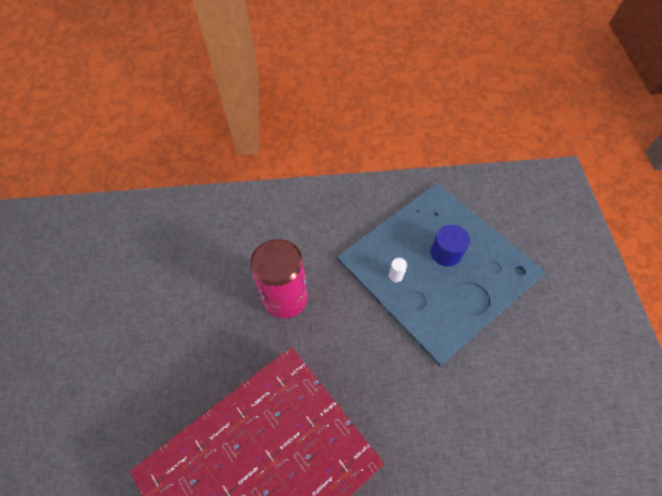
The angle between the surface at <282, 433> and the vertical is 90 deg.
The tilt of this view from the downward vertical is 30 deg.
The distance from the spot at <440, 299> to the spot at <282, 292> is 0.235 m.
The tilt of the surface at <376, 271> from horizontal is 0 deg.
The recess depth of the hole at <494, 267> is 0.003 m.
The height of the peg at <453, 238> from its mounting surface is 0.043 m.
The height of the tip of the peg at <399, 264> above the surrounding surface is 0.036 m.
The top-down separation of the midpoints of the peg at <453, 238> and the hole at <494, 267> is 0.071 m.
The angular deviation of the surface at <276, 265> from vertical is 90 deg.
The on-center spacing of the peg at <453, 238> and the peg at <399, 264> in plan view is 0.086 m.
